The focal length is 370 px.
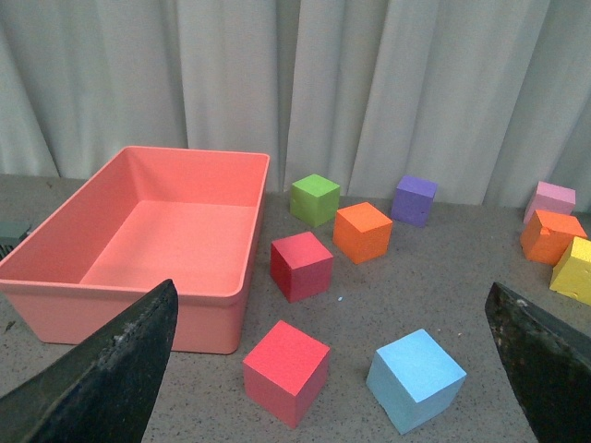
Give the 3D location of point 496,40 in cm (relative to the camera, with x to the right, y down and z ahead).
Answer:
(31.1, -28.9, 56.4)

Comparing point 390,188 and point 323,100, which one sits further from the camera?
point 390,188

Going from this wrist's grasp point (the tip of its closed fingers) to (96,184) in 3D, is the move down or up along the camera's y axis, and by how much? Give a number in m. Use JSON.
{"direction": "up", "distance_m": 0.080}

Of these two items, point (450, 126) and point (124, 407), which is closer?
point (124, 407)

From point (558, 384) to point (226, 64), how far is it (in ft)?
2.074

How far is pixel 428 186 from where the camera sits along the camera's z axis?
63.1 cm

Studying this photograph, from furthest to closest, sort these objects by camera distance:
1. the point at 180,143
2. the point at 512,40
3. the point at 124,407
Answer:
the point at 180,143 → the point at 512,40 → the point at 124,407

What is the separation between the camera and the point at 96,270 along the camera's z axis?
1.664 feet

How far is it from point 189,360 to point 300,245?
7.52 inches

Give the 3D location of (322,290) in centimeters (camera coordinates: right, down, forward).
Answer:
(3.7, 8.5, 49.5)

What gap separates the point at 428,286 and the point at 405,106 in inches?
12.11

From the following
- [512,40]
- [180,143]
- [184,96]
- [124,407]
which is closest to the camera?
[124,407]

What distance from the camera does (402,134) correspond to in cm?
65.1

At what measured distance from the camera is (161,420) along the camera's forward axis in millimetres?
342

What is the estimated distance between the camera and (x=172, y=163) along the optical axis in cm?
62.7

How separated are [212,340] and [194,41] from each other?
470mm

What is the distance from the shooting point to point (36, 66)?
0.636m

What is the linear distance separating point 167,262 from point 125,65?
0.340 meters

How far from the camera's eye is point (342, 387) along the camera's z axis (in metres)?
0.380

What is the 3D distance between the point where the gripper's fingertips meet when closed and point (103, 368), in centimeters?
5.8

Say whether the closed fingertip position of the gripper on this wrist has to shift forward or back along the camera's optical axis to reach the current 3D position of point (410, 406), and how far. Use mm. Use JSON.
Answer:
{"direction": "forward", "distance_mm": 217}

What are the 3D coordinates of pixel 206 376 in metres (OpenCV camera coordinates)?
(-0.092, 0.156, 0.383)

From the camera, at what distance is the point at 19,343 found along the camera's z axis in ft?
1.327

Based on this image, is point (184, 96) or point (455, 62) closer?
point (455, 62)

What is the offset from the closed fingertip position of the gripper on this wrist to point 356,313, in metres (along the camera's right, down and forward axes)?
(0.069, 0.092, 0.367)

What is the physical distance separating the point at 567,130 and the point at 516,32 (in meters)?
0.195

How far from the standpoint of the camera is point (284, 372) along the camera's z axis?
1.066 feet
